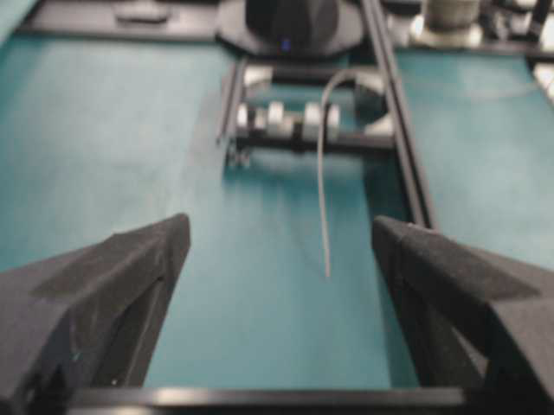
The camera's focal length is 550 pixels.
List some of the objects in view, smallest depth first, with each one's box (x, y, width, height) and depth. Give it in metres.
- black metal frame: [222, 60, 173, 97]; 0.524 m
- white cable: [403, 74, 137, 28]; 0.684 m

